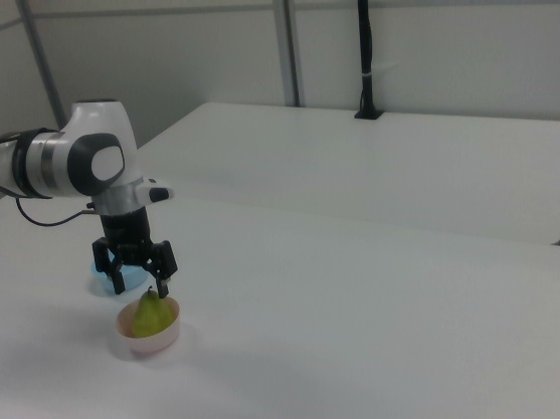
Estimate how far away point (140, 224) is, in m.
1.015
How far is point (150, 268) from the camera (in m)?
1.038
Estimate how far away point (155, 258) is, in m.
1.059
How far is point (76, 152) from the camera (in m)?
0.859
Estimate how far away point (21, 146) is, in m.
0.887
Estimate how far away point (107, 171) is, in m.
0.898
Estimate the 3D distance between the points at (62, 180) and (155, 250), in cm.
21.2
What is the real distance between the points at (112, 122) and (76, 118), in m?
0.052
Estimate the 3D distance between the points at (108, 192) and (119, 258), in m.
0.135
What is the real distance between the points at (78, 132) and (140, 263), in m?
0.257
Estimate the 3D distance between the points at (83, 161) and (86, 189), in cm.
4.2
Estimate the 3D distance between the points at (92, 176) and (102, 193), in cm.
9.7
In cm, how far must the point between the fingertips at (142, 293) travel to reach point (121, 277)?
5.0
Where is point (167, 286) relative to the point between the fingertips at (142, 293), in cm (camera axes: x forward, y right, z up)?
-2.7, 5.0, 1.5
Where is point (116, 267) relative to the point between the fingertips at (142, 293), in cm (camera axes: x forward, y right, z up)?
-2.8, -3.9, 4.8
